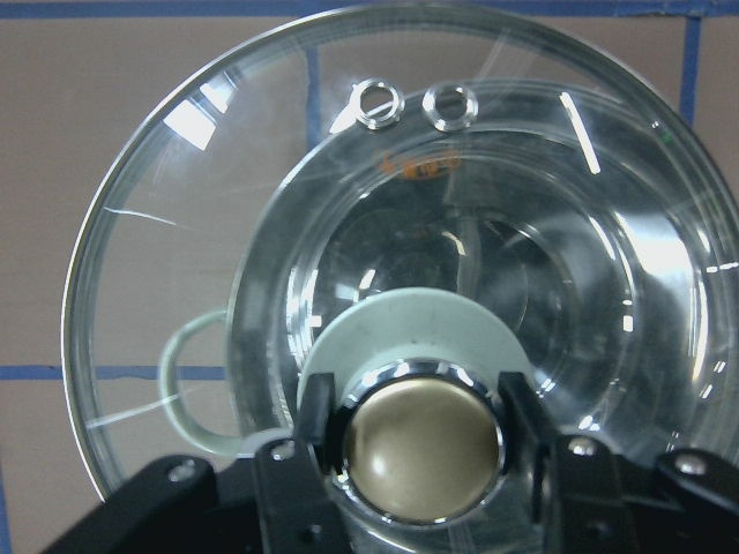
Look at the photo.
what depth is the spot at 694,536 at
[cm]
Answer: Depth: 9.6 centimeters.
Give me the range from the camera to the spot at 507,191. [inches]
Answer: Depth: 8.2 inches.
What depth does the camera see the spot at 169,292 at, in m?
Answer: The camera is 0.345 meters from the spot at 169,292.
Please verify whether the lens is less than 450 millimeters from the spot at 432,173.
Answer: Yes.
